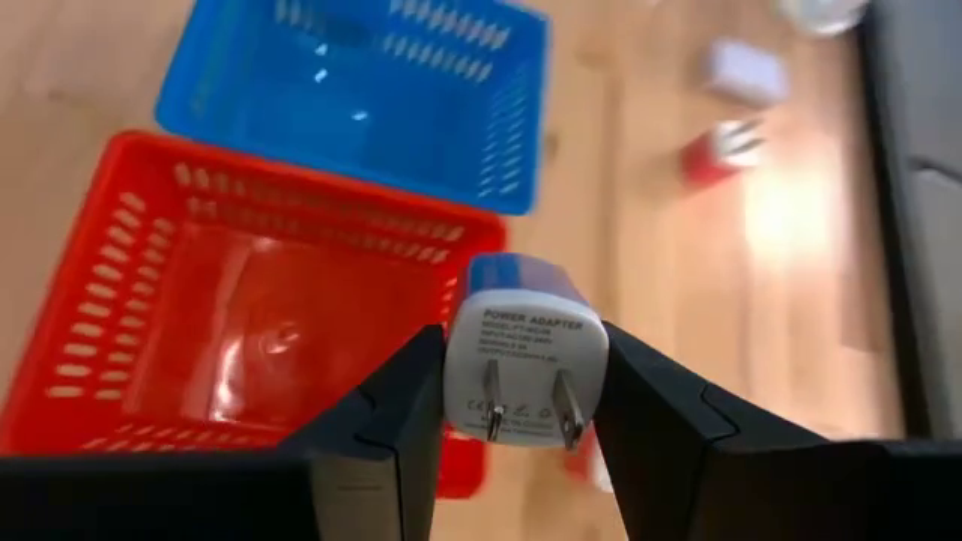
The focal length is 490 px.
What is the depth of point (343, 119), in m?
0.264
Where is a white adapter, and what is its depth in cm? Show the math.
Position in the image: (526, 361)
Endpoints: (448, 338), (606, 364)
Size in pixels = √((606 - 448)² + (364 - 338)²) = 160 px
Real size ≈ 3.0 cm
Depth = focal length · real size / size in pixels = 490 · 3.0 / 160 = 9.2 cm
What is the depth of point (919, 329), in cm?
34.3
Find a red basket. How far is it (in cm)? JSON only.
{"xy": [256, 272], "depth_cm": 22.7}
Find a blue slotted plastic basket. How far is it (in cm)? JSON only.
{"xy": [379, 90], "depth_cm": 27.5}
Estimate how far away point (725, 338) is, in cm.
30.6
